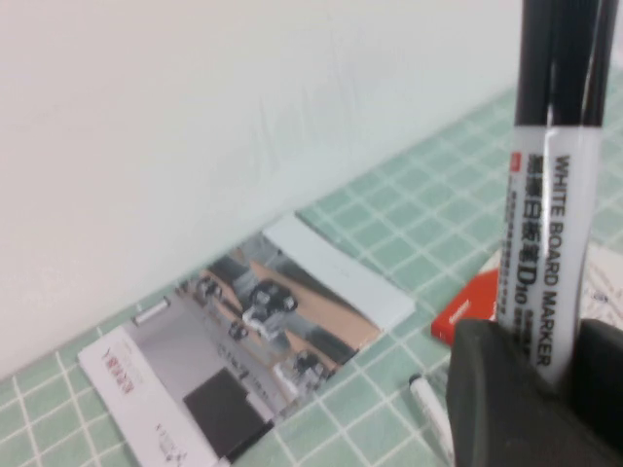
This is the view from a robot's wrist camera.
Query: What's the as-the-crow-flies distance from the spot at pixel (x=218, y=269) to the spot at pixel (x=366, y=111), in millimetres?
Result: 250 millimetres
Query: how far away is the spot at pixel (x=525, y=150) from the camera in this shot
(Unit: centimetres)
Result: 10.5 centimetres
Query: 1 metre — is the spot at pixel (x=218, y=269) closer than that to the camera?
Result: Yep
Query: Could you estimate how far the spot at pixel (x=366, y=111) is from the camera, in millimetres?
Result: 679 millimetres
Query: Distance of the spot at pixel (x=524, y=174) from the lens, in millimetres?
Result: 106 millimetres
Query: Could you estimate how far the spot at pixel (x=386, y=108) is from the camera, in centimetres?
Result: 69.3 centimetres
